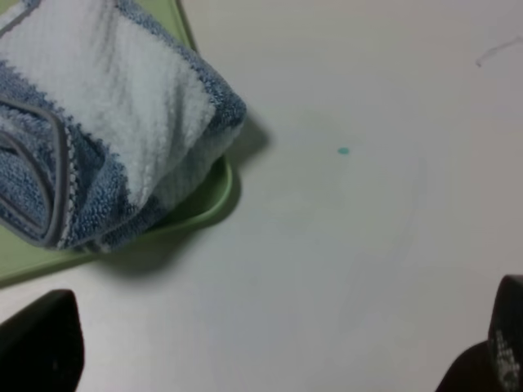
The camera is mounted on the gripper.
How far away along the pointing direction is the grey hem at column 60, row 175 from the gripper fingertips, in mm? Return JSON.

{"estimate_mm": 158}

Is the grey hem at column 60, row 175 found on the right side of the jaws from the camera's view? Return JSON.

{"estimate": false}

